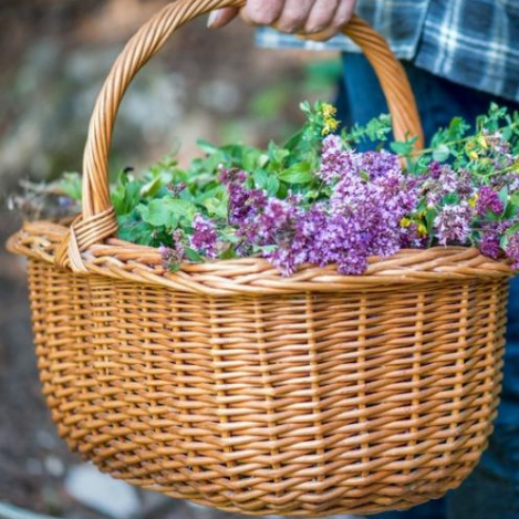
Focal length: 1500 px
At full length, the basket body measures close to 36.3 cm.
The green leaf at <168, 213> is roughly 2.4 cm across.
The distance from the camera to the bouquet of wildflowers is 114.5 cm.
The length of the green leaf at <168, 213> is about 4.2 cm.
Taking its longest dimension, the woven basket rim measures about 38.2 cm.
